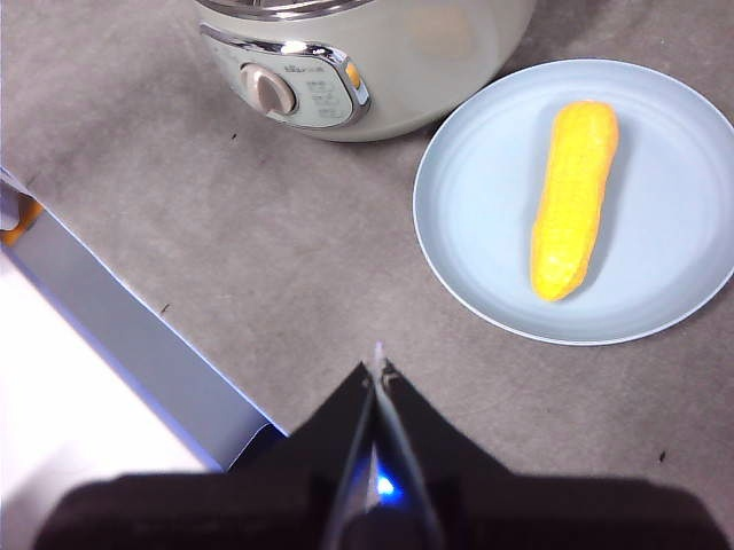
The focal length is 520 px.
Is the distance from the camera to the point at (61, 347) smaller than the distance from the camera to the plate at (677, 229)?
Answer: Nope
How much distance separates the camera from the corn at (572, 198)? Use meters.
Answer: 0.31 meters
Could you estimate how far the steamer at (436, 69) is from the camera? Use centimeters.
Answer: 33 centimeters
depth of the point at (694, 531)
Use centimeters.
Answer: 5 centimeters
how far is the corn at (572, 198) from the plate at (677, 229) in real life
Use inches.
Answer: 3 inches
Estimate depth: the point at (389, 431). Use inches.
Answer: 4 inches
